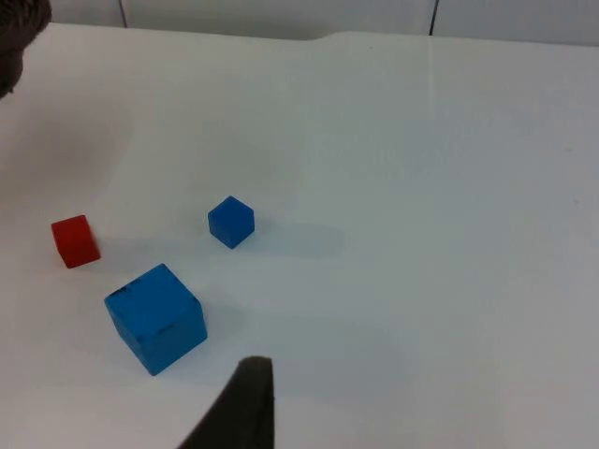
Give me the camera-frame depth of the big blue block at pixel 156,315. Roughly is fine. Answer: 16 in
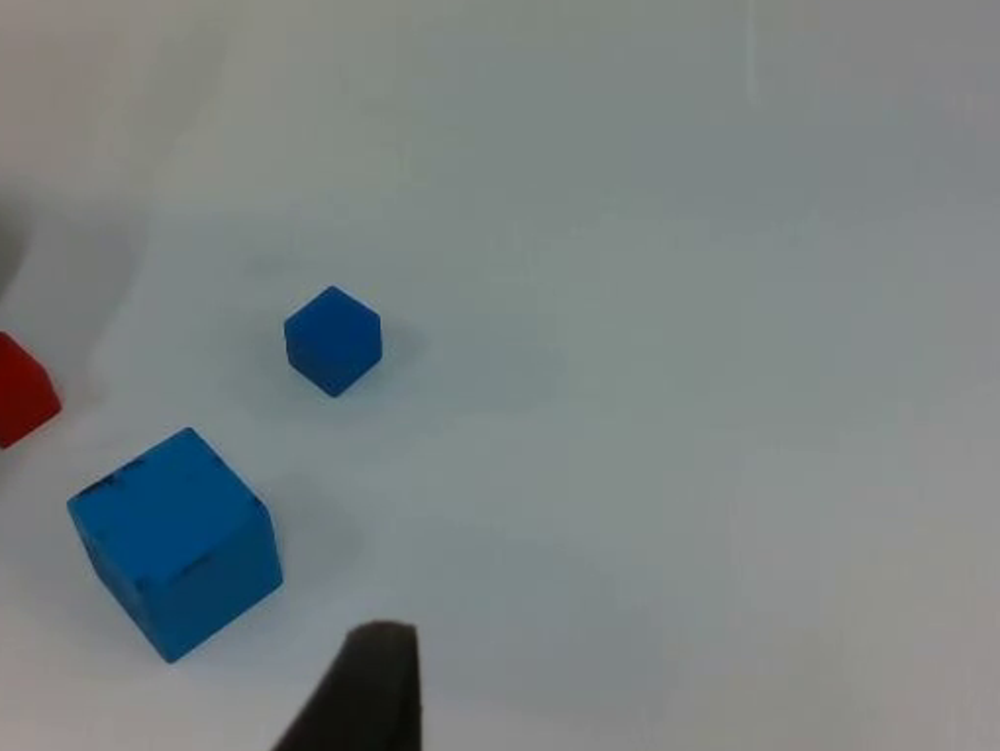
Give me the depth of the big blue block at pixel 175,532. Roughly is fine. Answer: 16 in
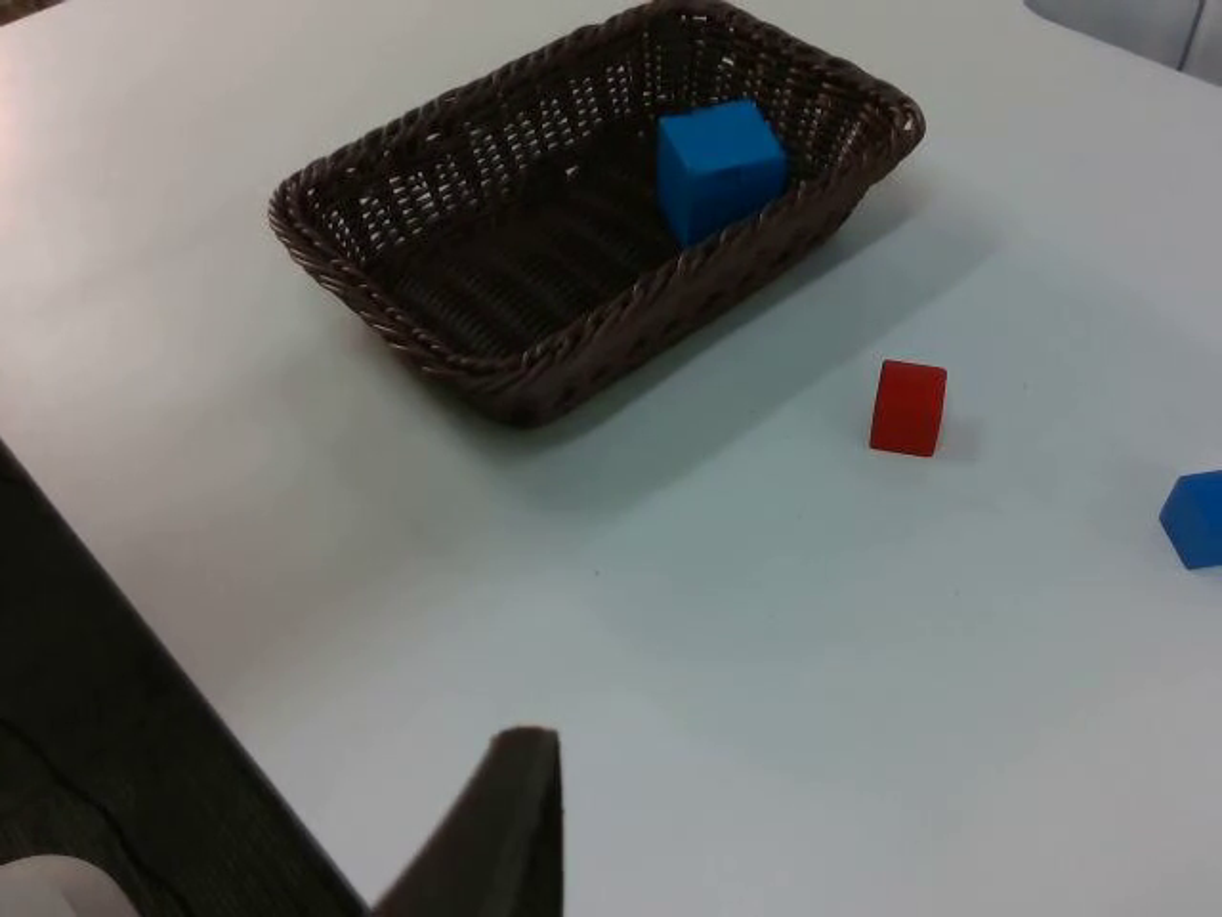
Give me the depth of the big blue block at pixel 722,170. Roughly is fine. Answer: 22 in
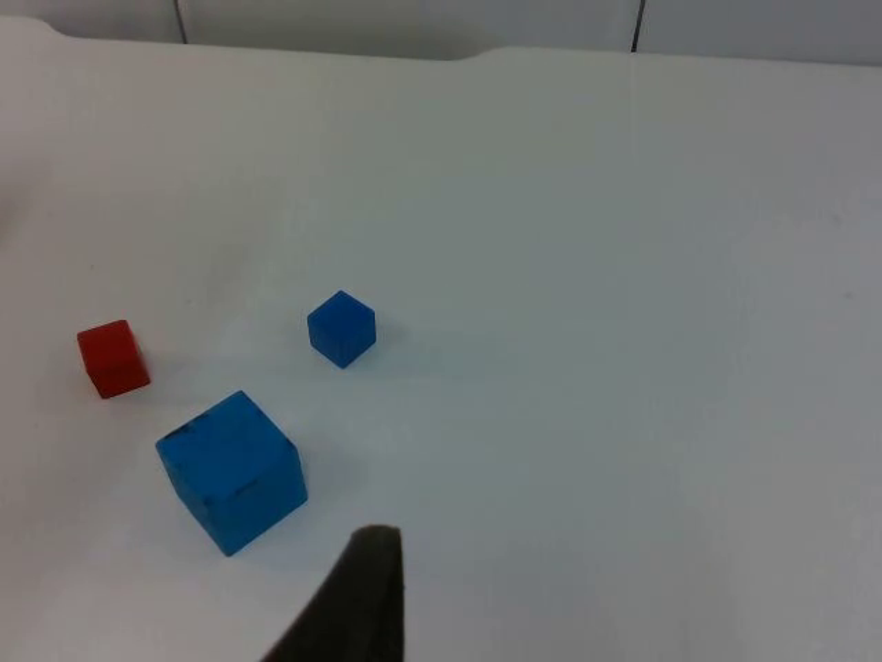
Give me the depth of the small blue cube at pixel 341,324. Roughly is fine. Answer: 19 in
